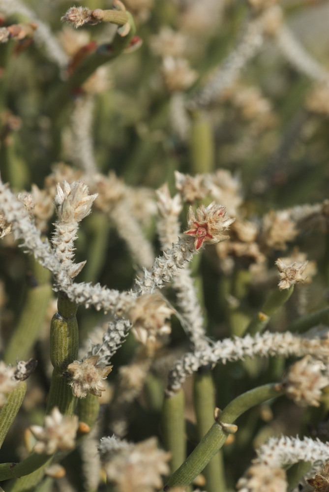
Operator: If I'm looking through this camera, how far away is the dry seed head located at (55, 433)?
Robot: 10.7 centimetres
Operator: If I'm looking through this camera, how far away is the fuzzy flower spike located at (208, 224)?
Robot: 11.7 centimetres
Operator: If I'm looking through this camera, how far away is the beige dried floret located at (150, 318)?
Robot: 10.8 centimetres
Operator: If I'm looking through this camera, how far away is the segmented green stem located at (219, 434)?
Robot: 12.3 centimetres
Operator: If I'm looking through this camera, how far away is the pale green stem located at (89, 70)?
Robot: 16.3 centimetres
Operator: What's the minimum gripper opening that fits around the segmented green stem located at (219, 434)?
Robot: 0.3 centimetres
